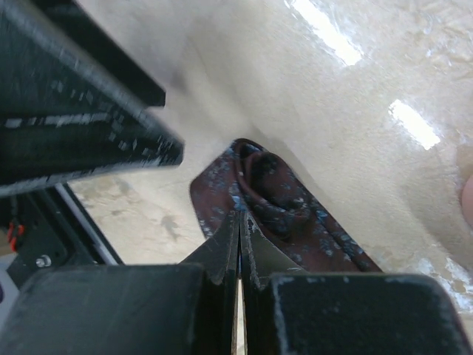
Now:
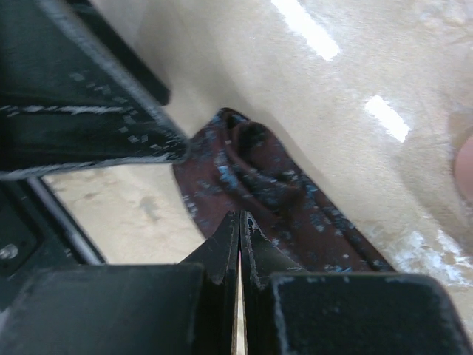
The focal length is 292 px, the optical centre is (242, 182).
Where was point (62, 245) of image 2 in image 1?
[91, 256]
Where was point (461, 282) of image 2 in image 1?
[471, 310]
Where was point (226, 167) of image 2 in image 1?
[239, 197]
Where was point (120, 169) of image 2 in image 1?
[142, 189]
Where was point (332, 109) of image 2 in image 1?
[342, 138]
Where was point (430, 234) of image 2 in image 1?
[439, 262]
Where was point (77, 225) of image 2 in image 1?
[104, 239]
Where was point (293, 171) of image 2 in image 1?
[303, 199]
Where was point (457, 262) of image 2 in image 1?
[467, 290]
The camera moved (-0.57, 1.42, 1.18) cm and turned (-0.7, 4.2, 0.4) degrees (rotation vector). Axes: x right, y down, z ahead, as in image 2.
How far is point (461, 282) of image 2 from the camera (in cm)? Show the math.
Same point in image 1: (471, 310)
Lens distortion: small
Without the rotation = (471, 310) rotated by (0.7, -4.2, -0.4) degrees = (438, 298)
Parallax in x = 438 − 461 = -23 px
Pixels from centre = 438 − 242 = 196 px
Depth = (focal length × move right − pixels from centre × move ahead) / parallax = (292 × (-0.57) − 196 × 1.18) / (-23) = (-166.44 − 231.28) / (-23) = -397.72 / (-23) = 17.3 cm
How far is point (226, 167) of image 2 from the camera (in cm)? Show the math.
Same point in image 1: (239, 197)
Lens distortion: small
Without the rotation = (239, 197) rotated by (0.7, -4.2, -0.4) degrees = (218, 194)
Parallax in y = 194 − 167 = 27 px
Pixels from centre = 194 − 182 = 12 px
Depth = (focal length × move down − pixels from centre × move ahead) / parallax = (292 × 1.42 − 12 × 1.18) / 27 = (414.64 − 14.16) / 27 = 400.48 / 27 = 14.8 cm
